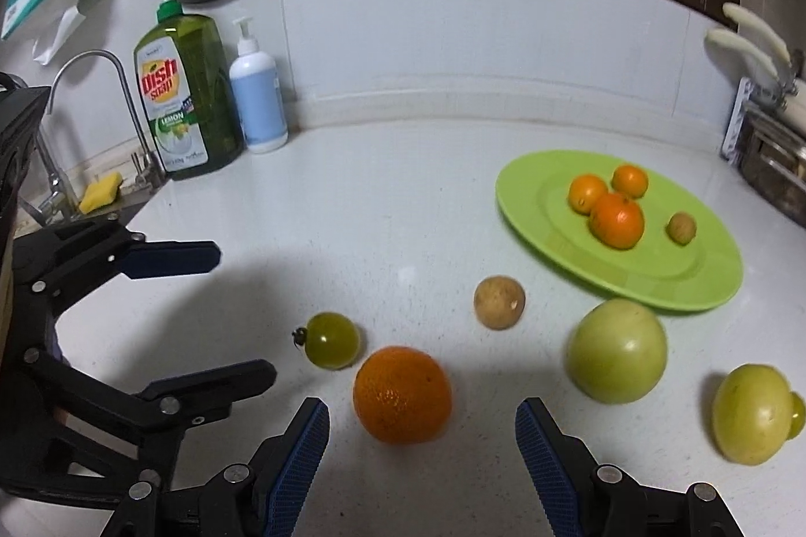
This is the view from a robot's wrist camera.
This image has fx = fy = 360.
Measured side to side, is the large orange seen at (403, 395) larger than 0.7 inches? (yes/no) yes
